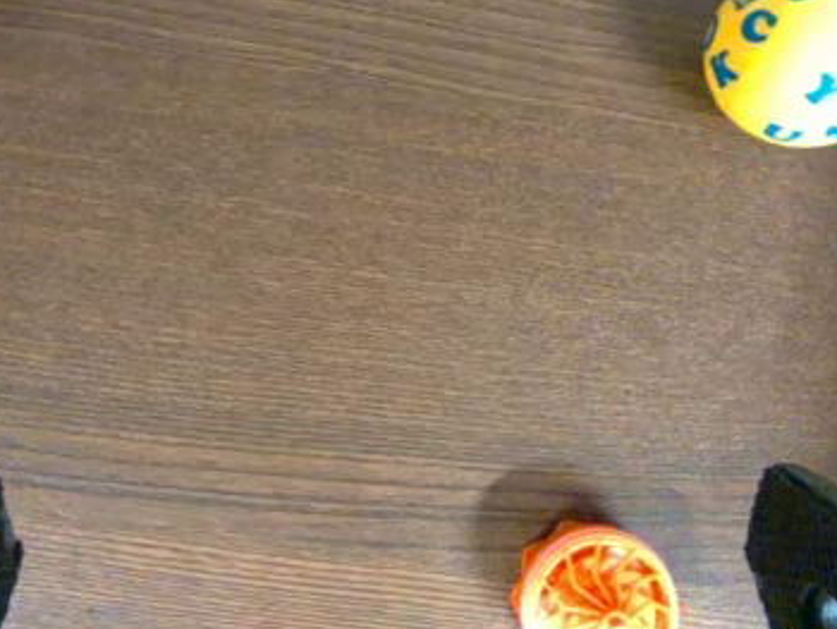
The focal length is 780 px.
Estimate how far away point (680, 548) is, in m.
0.280
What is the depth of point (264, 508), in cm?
27.4
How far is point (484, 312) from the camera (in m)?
0.289
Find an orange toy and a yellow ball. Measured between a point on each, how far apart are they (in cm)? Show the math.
Orange toy: at (596, 601), depth: about 24.7 cm
Yellow ball: at (809, 58), depth: about 24.7 cm
Difference across the image: about 18.7 cm
Depth difference = 24.7 - 24.7 = 0.0 cm
Total distance = sqrt(difference across the image^2 + depth difference^2) = sqrt(18.7^2 + 0.0^2) = 18.7 cm
